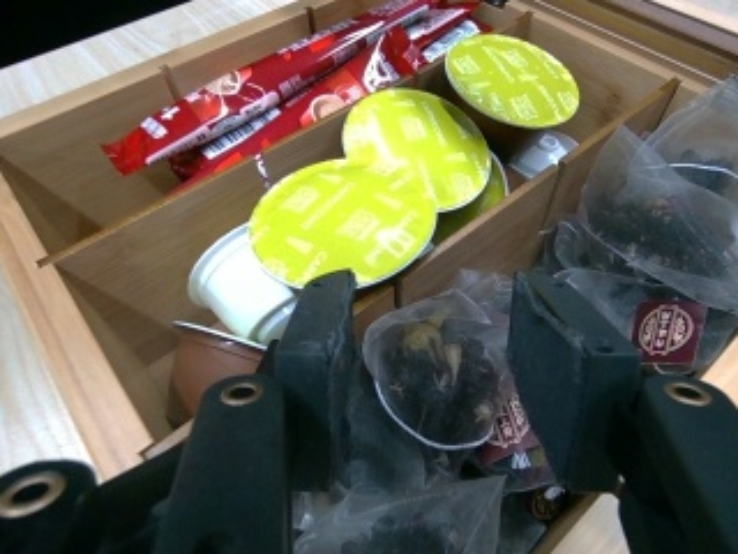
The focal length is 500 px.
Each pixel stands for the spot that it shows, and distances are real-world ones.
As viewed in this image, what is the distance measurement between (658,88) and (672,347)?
101 mm

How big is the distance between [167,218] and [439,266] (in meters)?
0.085

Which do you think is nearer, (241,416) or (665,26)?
(241,416)

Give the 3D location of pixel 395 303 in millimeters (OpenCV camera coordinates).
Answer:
(7, 7, 137)

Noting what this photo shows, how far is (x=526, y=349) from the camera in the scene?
0.089 meters

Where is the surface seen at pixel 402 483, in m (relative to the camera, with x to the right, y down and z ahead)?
(0.008, 0.049, 0.119)

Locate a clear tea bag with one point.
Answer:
[437, 375]

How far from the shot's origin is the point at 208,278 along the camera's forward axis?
0.165 m

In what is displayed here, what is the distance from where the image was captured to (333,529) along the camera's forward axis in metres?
0.112

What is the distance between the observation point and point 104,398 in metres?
0.118

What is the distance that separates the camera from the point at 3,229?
15.2 cm

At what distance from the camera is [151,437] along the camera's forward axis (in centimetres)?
11.1

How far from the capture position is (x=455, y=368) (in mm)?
128

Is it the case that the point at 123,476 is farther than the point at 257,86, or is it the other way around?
the point at 257,86

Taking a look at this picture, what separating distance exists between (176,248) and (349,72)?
9.1 centimetres

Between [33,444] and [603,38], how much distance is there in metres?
0.270

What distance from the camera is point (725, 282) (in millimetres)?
130
